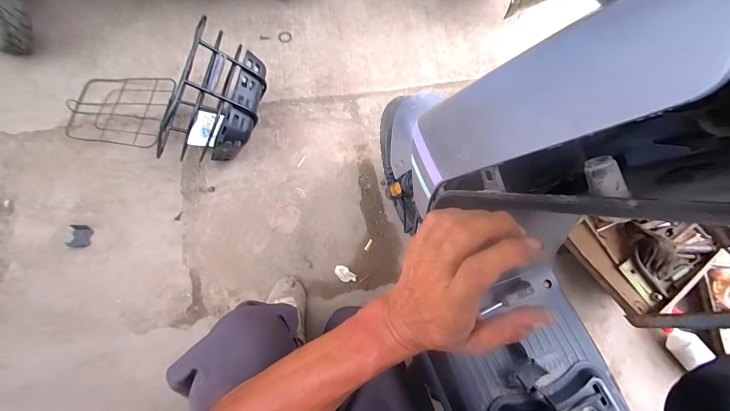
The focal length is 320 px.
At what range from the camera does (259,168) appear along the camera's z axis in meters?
1.015

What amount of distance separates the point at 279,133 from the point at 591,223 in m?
0.952

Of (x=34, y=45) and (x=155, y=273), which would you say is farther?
(x=34, y=45)

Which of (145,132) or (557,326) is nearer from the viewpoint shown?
(557,326)

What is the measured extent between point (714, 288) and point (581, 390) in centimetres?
72.0

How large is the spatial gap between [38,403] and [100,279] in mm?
306

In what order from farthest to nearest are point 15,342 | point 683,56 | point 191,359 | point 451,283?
point 15,342, point 191,359, point 451,283, point 683,56

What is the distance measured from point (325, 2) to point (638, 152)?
1.254m

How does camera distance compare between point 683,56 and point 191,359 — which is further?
point 191,359

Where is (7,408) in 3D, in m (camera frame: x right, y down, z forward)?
(-0.848, 0.481, 0.759)

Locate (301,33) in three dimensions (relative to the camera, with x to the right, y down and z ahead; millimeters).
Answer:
(-229, -625, 1161)

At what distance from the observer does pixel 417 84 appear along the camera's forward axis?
1.114 meters

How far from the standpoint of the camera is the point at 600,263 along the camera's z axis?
0.812m

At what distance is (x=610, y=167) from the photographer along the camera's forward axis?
0.636ft

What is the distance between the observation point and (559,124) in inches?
7.53

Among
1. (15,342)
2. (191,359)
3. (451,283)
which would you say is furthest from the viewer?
(15,342)

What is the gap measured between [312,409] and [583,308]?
93.0 centimetres

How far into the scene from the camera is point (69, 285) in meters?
0.844

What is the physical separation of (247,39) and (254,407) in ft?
4.008

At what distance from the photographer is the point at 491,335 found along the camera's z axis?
0.238 m

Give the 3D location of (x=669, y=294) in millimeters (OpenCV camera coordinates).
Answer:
(763, 222, 803)

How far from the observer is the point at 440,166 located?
0.346 meters

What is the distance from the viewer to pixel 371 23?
1183 mm
